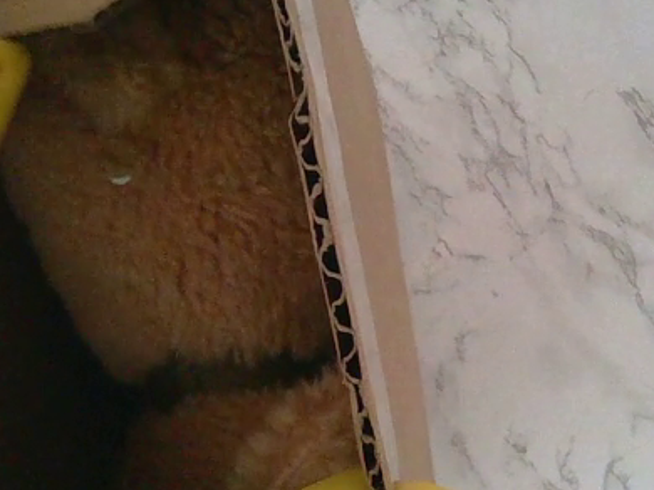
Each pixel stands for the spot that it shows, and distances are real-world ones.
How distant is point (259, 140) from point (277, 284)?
1.69 inches

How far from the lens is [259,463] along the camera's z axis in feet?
0.615

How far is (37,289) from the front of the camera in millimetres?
214

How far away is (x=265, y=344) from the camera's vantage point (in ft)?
0.664

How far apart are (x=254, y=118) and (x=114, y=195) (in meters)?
0.046

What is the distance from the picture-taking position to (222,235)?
0.637 ft

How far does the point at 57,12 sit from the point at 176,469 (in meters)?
0.131

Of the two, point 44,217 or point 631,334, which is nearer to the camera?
point 44,217

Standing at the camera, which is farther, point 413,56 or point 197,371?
point 413,56

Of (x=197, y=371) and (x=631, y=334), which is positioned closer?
(x=197, y=371)

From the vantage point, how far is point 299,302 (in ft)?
0.664

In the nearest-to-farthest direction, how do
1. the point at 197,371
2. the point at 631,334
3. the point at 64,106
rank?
the point at 64,106 → the point at 197,371 → the point at 631,334

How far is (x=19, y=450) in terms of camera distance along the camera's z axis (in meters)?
0.197

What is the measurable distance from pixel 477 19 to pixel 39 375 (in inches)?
12.66

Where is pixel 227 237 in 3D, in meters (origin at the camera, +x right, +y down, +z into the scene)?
(-0.029, -0.002, 0.195)

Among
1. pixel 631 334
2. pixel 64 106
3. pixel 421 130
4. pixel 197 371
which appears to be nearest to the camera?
pixel 64 106

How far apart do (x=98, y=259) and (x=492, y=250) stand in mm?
229

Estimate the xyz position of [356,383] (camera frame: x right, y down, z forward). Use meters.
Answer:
(0.004, 0.017, 0.082)

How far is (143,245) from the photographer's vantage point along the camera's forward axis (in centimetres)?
19.7

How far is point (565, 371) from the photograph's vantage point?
344 mm

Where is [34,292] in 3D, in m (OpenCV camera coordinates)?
(-0.091, 0.015, 0.214)

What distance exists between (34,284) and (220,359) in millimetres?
64

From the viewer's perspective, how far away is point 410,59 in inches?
15.74
